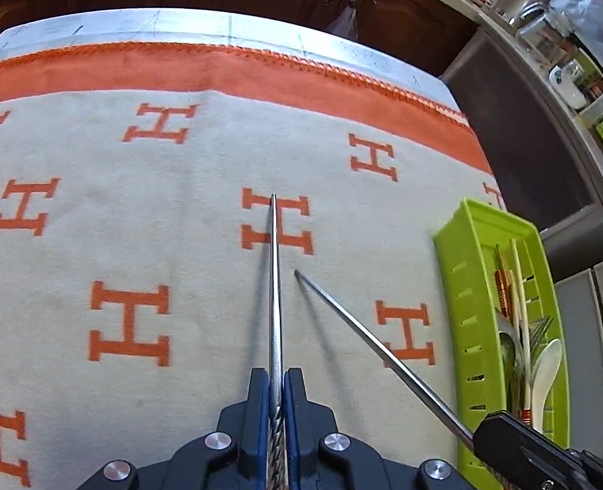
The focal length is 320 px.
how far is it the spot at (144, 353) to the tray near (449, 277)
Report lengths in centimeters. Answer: 21.8 centimeters
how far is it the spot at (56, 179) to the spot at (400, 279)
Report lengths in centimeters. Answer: 25.1 centimeters
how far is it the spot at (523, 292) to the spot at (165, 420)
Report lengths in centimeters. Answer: 28.8 centimeters
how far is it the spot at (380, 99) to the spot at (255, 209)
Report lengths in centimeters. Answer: 21.5 centimeters
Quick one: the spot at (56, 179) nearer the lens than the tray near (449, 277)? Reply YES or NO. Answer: YES
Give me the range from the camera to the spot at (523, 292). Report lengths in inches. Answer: 9.2 inches
